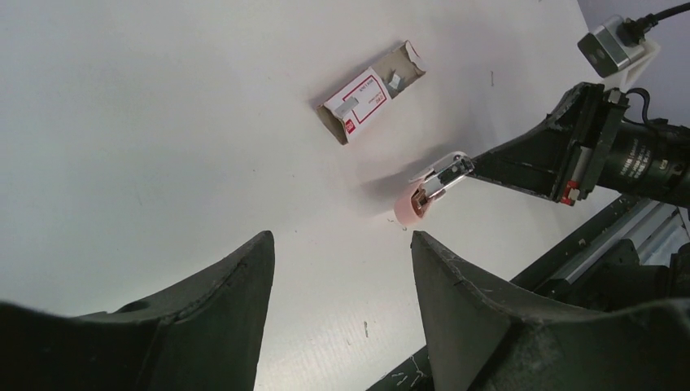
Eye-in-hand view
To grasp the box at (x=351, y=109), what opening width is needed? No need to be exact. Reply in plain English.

The box at (x=351, y=109) is approximately 3 cm in width.

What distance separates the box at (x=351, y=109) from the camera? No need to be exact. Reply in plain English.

The distance from the camera to the box at (x=351, y=109) is 29 cm.

